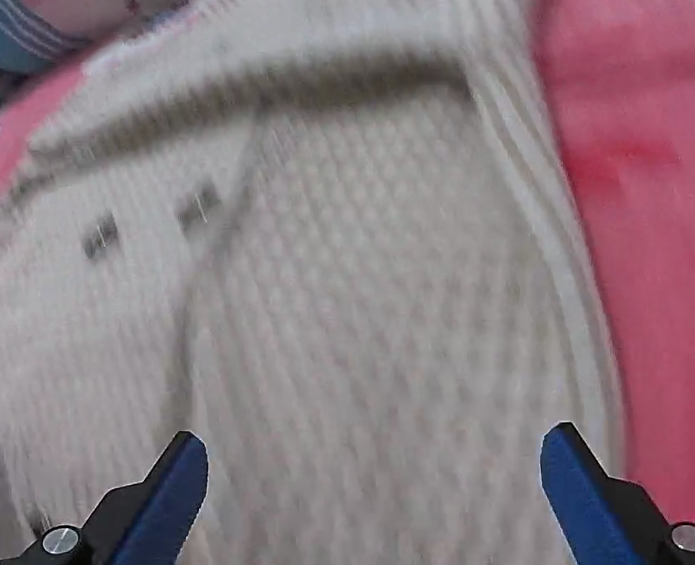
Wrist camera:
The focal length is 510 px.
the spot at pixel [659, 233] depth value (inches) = 6.9
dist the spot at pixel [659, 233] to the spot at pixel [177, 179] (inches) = 9.9
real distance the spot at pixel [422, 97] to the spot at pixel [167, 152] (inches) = 6.6
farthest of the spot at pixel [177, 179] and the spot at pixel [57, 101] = spot at pixel [57, 101]
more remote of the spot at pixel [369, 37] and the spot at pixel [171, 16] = spot at pixel [171, 16]
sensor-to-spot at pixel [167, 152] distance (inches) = 12.2
